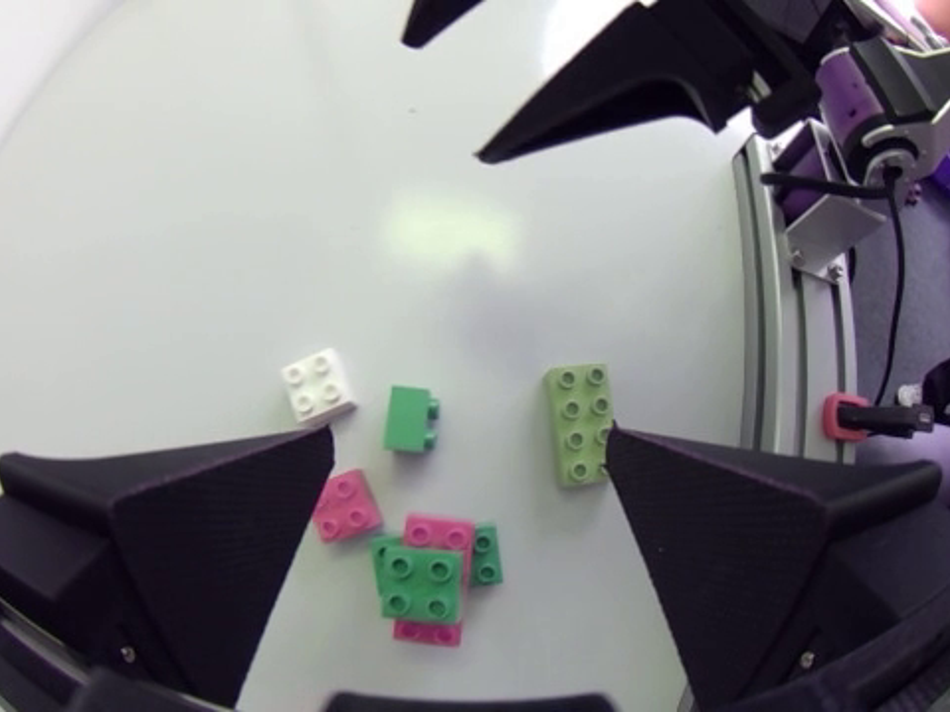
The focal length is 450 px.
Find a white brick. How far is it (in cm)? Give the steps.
Pixel: (317, 384)
Endpoints: (304, 356), (327, 412)
Apparent size = sqrt((327 - 304)^2 + (412 - 356)^2) = 61 px
Physical size: about 3.2 cm
Distance = focal length * physical size / apparent size = 450 * 3.2 / 61 = 23.6 cm
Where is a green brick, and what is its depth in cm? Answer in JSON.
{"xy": [424, 578], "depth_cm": 15.8}
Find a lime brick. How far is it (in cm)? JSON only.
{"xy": [580, 422], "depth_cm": 22.3}
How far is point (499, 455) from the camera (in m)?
0.235
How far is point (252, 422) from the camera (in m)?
0.236
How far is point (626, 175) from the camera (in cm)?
29.7
